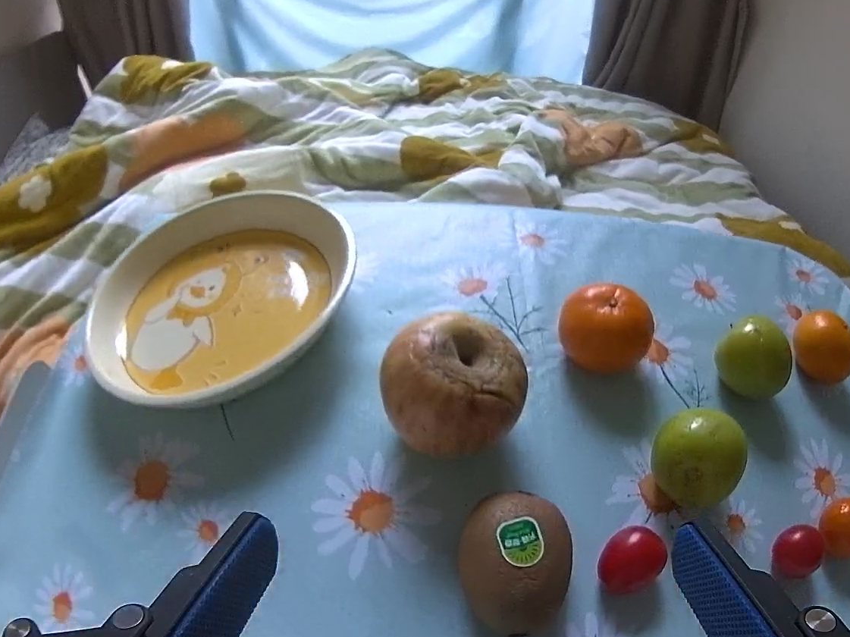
If you pull the dish at pixel (100, 315) toward the centre of the photo, on which side of it are you, left or right?
a: right b: left
a

If the image were displayed upside down on a monitor, which of the apple or the kiwi would a viewer see further down the screen?
a: the apple b: the kiwi
a

